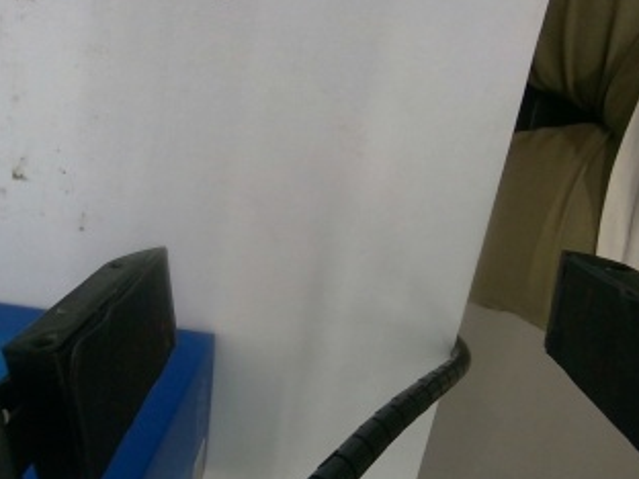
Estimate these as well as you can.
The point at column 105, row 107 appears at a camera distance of 231 millimetres.
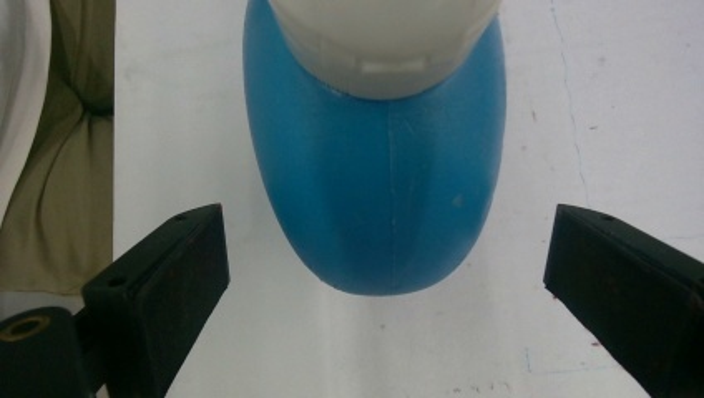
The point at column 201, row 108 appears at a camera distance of 237 millimetres.
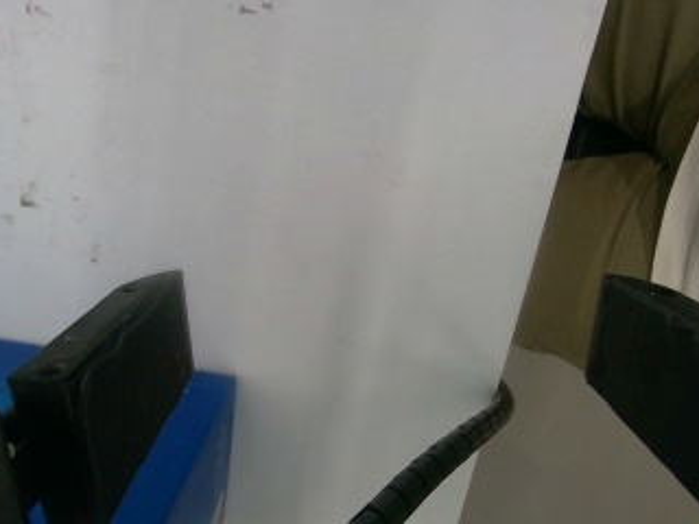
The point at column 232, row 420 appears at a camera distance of 257 millimetres.
